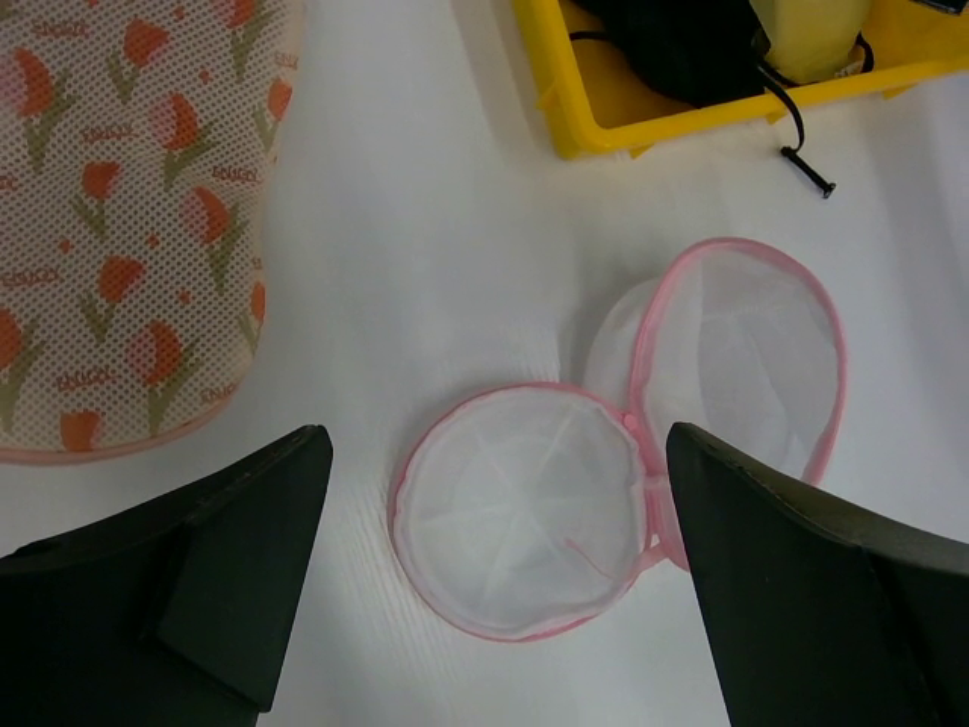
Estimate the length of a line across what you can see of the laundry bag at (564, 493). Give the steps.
True size ≈ 27.7 cm
Edge pixels: (418, 593), (834, 310)
Size in the image = sqrt((834 - 418)^2 + (593 - 310)^2) = 503 px
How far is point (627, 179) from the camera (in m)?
0.415
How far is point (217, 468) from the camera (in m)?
0.325
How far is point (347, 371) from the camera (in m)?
0.350
